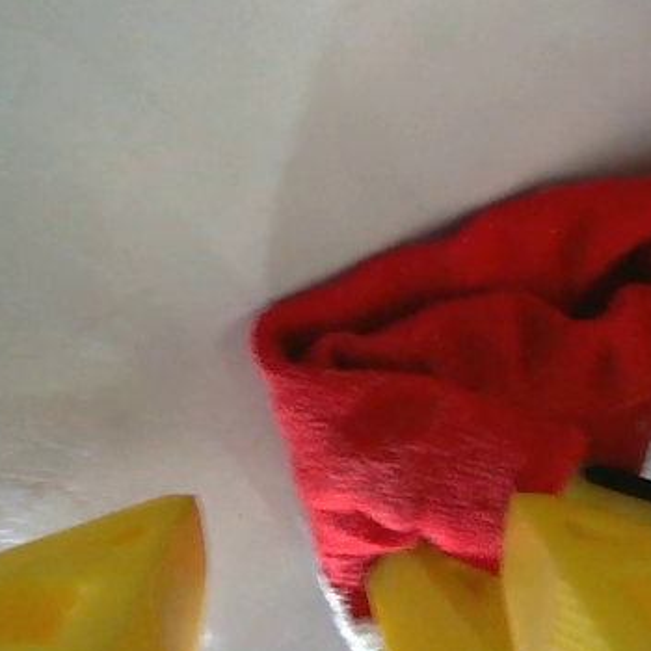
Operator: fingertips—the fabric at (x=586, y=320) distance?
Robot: About 4.5 cm.
